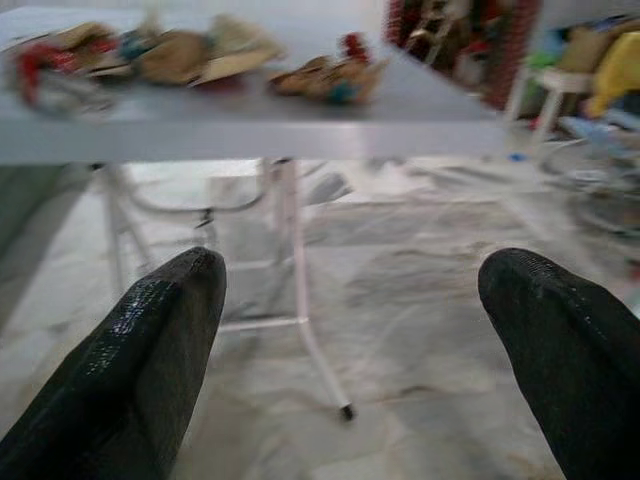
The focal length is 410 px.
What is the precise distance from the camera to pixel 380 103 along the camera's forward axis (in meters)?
0.43

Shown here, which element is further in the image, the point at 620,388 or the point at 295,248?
the point at 295,248

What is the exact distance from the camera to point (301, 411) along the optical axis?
91.5 cm

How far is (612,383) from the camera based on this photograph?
0.06 metres

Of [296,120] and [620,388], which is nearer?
[620,388]

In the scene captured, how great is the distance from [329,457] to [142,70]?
787 mm

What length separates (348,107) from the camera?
1.384 feet

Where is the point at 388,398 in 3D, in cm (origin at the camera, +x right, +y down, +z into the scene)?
(16.2, 38.4, 95.0)

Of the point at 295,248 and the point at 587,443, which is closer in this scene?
the point at 587,443

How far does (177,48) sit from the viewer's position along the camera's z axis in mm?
462

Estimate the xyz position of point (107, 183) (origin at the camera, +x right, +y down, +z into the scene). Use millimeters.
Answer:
(-404, -98, 771)

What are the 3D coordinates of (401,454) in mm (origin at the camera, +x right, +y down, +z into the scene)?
(172, 462, 850)

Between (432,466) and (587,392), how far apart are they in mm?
912

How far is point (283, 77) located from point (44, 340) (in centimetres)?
98.7

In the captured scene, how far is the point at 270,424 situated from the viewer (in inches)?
35.05

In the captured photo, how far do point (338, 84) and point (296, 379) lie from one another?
75.6 cm

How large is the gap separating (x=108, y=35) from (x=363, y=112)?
1.235ft

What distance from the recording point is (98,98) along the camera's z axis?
0.39m

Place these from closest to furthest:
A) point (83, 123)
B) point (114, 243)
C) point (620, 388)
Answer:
point (620, 388) → point (83, 123) → point (114, 243)

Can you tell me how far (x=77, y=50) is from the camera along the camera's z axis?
0.48 metres

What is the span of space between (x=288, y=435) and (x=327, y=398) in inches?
4.79

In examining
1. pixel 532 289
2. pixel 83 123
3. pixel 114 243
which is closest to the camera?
pixel 532 289

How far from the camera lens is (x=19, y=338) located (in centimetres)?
103.8
